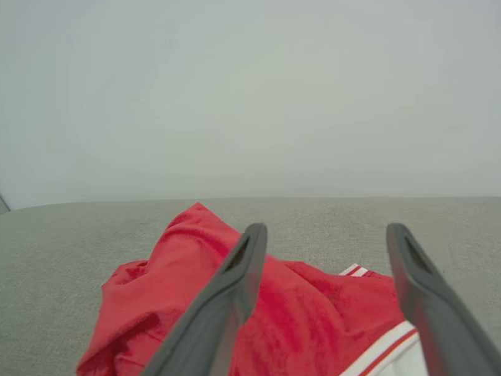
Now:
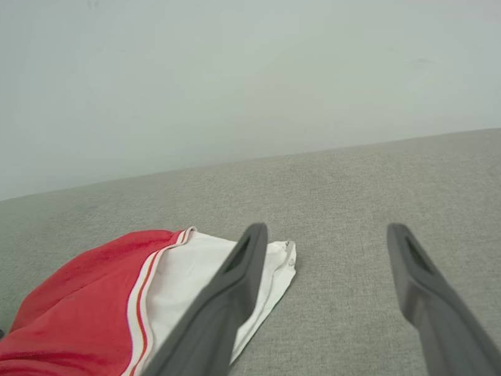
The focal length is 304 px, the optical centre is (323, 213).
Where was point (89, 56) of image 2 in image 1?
[160, 88]
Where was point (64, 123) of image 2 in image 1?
[124, 142]
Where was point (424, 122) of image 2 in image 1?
[457, 181]
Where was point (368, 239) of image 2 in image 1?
hidden
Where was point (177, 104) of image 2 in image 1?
[229, 139]
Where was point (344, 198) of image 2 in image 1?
[382, 248]
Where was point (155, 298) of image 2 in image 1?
hidden
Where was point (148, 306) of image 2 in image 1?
hidden
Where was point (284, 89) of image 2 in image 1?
[328, 137]
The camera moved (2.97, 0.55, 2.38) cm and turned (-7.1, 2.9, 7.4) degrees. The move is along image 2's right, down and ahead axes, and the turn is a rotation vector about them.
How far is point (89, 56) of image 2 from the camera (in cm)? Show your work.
Same point in image 1: (160, 88)
Lens distortion: too large to triangulate
Depth ≈ 53.3 cm
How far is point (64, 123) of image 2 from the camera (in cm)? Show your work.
Same point in image 1: (124, 142)
Lens distortion: too large to triangulate
Depth ≈ 60.6 cm
